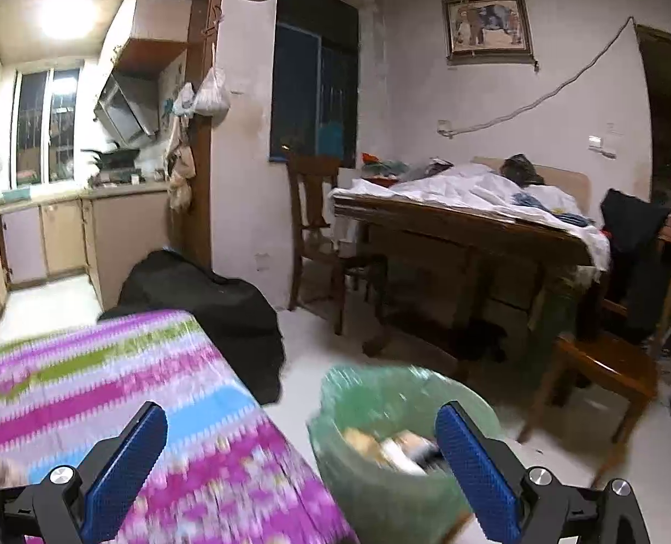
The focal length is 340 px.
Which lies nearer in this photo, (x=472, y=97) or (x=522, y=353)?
(x=522, y=353)

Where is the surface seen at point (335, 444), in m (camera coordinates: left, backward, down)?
(-0.004, -0.367, 0.207)

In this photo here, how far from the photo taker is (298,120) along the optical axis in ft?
6.290

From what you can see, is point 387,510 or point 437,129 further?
point 437,129

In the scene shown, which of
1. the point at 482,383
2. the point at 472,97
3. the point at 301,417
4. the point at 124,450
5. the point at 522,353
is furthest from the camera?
the point at 472,97

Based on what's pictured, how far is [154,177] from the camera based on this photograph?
188.1 cm

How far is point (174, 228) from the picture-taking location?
1715 millimetres

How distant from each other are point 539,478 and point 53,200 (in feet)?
10.889

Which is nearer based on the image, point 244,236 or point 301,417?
point 301,417

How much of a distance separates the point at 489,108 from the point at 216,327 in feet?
6.367

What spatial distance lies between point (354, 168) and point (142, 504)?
92.90 inches

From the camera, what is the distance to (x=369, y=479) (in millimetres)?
324

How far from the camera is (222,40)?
1.350 meters

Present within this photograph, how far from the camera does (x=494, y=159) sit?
1.774 meters

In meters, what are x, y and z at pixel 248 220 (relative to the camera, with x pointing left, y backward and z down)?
(0.459, -1.741, -0.280)

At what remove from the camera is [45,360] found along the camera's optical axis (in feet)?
1.296

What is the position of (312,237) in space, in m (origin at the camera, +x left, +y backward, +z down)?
(0.138, -2.020, -0.211)

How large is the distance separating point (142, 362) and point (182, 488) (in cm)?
26.1

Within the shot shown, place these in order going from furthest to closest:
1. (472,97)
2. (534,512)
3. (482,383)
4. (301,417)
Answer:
(472,97) → (482,383) → (301,417) → (534,512)

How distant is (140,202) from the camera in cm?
153.7

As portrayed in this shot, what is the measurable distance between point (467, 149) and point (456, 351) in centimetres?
131.8

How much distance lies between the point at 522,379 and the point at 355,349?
0.844 m

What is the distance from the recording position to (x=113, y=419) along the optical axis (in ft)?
1.025
